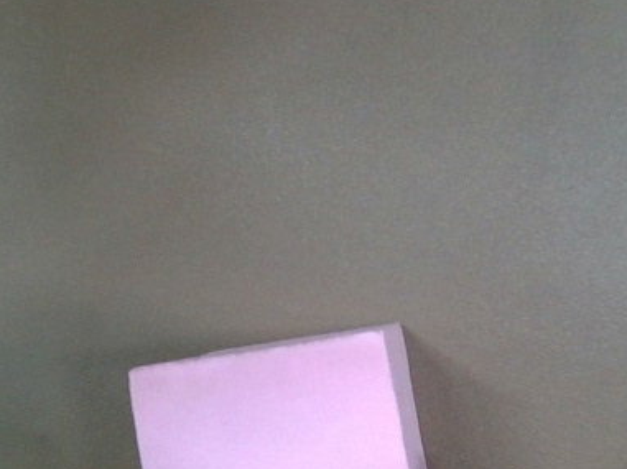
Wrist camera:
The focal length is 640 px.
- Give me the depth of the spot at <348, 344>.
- I'd say 137 millimetres.
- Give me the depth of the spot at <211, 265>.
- I'd say 208 millimetres.
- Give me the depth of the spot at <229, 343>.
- I'd say 204 millimetres.
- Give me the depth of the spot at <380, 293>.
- I'd say 196 millimetres.
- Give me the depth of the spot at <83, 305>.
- I'd say 215 millimetres.
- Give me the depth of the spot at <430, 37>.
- I'd say 202 millimetres.
